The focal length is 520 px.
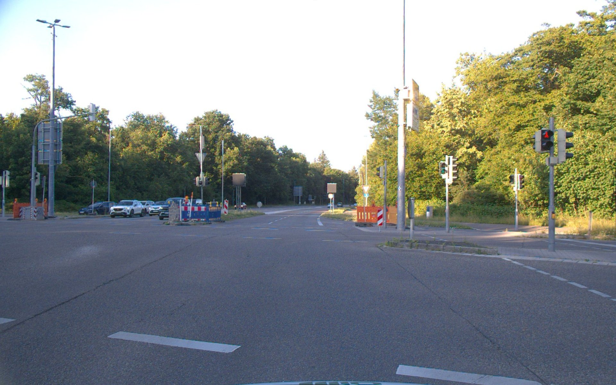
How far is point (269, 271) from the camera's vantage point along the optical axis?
33.1 ft

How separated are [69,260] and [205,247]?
148 inches

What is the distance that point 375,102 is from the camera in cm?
7269

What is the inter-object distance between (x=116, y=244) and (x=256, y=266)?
21.3ft

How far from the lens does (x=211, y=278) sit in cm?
930

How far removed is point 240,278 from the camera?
936 centimetres

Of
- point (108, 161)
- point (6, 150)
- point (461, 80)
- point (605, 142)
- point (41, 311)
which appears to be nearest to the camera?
point (41, 311)

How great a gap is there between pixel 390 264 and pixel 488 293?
3.24m

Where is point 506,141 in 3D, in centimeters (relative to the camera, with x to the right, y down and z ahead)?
(1755, -416, 4698)

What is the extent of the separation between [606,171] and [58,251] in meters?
31.3

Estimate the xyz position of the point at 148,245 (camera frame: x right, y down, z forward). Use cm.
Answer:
(-481, 156, 1513)

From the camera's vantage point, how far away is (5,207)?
5370 cm

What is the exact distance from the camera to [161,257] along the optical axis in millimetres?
12391

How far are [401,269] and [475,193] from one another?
3943 cm

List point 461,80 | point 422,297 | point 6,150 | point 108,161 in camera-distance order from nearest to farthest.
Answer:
point 422,297 < point 6,150 < point 461,80 < point 108,161

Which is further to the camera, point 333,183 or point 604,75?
point 333,183

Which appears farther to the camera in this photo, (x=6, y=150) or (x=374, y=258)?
(x=6, y=150)

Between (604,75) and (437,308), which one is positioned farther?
(604,75)

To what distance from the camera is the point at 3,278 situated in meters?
9.20

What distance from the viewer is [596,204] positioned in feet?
114

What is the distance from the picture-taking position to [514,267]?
1076cm

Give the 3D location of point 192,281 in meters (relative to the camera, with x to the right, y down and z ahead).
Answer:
(-2.12, 1.54, 9.10)

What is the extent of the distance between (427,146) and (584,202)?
20.4m
